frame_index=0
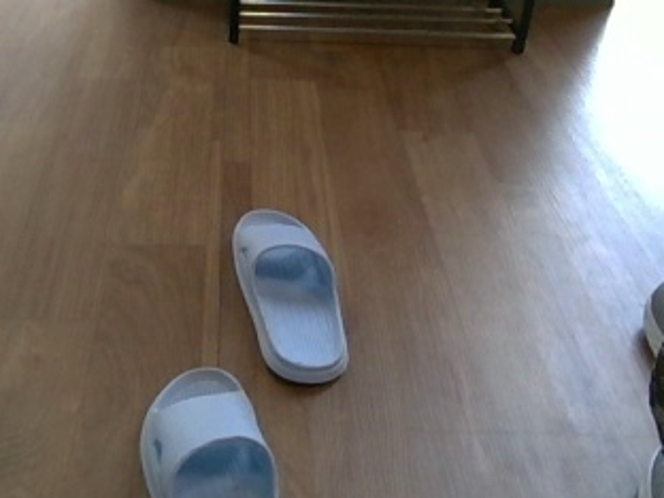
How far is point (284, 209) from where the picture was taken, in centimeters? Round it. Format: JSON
{"value_cm": 103}
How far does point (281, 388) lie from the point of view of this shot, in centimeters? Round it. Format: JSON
{"value_cm": 80}
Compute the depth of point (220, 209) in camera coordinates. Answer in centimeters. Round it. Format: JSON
{"value_cm": 101}
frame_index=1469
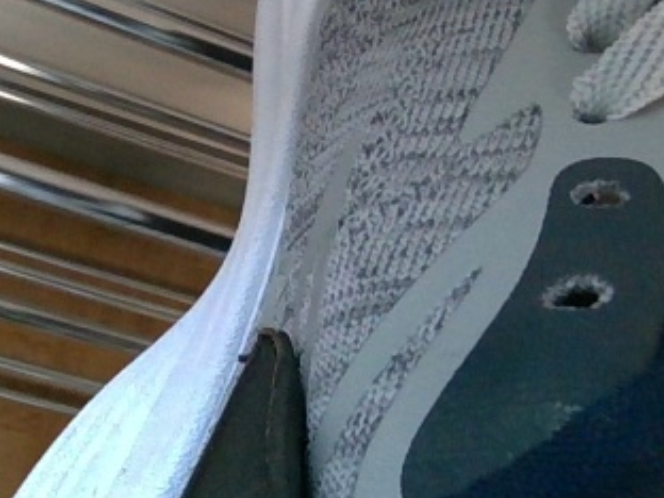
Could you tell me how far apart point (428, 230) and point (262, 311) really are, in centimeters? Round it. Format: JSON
{"value_cm": 3}
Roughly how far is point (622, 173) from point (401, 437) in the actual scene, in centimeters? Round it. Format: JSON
{"value_cm": 3}
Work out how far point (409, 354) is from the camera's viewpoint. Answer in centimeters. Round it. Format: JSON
{"value_cm": 8}
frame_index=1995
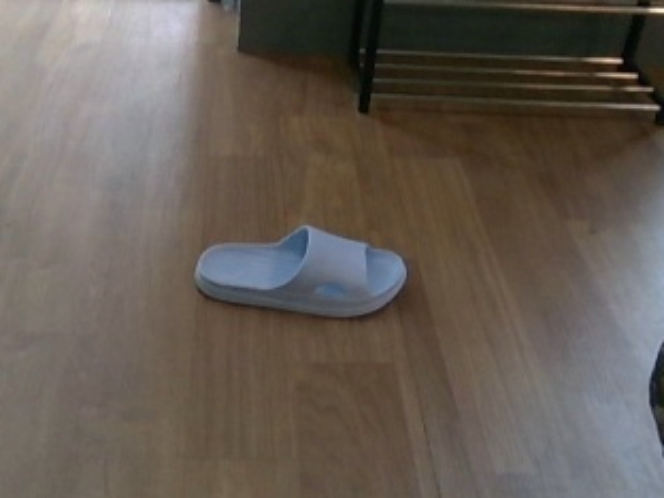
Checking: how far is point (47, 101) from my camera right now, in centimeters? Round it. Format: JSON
{"value_cm": 121}
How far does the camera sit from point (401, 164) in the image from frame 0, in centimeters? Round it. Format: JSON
{"value_cm": 114}
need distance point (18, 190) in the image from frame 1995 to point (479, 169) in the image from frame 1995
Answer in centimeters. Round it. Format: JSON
{"value_cm": 60}
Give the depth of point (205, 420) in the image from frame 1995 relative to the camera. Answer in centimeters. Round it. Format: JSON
{"value_cm": 76}
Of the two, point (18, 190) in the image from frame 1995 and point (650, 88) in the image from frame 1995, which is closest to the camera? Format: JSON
{"value": "point (18, 190) in the image from frame 1995"}
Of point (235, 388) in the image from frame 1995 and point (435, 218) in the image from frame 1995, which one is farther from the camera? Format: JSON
{"value": "point (435, 218) in the image from frame 1995"}
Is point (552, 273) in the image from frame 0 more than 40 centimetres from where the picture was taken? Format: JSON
{"value": true}
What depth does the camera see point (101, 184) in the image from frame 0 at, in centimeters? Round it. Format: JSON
{"value_cm": 104}
